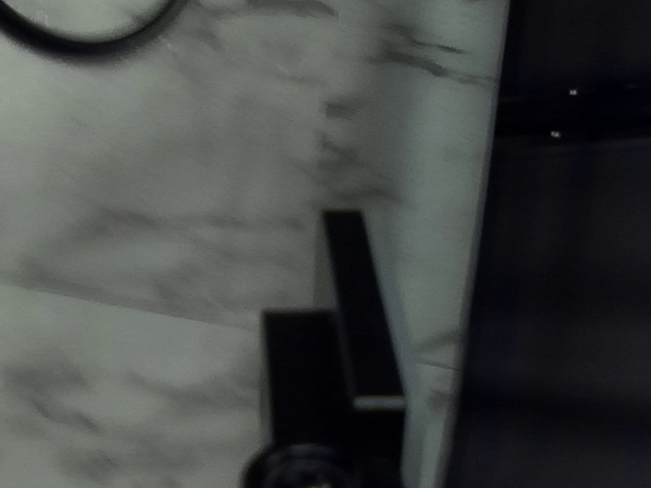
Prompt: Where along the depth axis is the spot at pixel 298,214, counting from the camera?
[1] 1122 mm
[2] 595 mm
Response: 2

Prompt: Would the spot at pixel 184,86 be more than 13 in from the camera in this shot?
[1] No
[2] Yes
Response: 2

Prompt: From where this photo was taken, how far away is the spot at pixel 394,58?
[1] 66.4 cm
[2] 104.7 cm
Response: 1

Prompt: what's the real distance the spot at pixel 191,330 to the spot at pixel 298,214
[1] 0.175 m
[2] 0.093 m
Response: 2

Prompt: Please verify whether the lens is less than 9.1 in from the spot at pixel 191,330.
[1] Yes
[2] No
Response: 2

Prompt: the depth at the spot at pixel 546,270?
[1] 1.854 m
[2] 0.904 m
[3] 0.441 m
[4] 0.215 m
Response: 2

